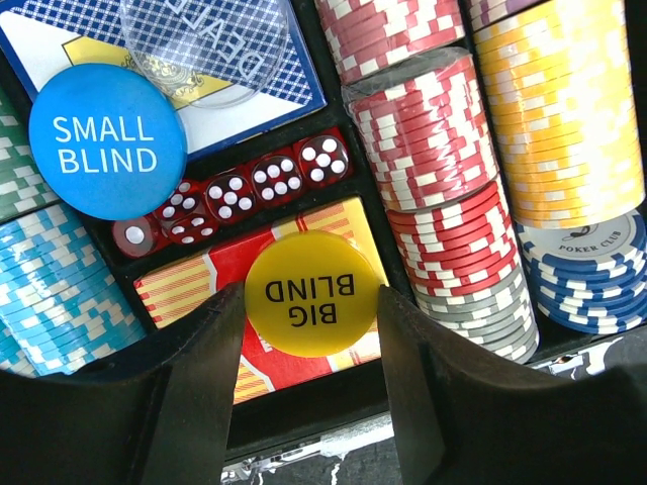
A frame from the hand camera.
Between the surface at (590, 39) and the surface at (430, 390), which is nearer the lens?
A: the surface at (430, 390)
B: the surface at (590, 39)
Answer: A
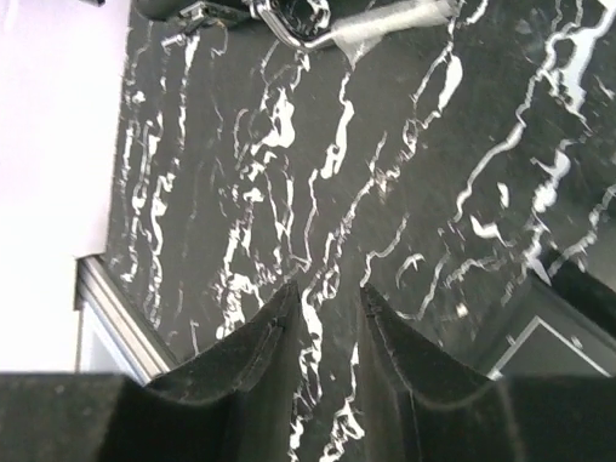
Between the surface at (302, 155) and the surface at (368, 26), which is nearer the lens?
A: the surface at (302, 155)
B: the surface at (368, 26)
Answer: B
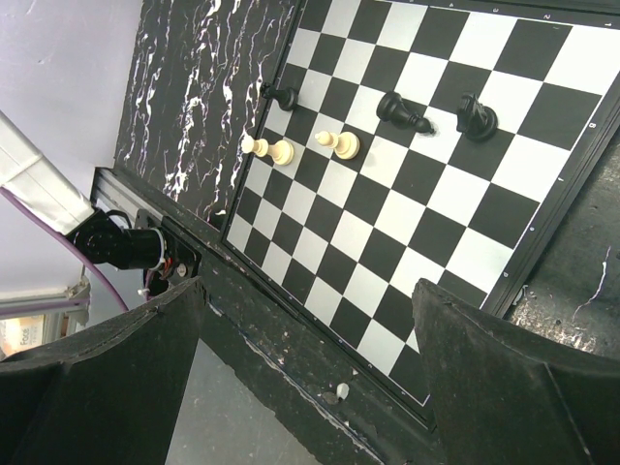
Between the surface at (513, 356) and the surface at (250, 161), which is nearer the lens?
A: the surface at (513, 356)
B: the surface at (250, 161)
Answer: A
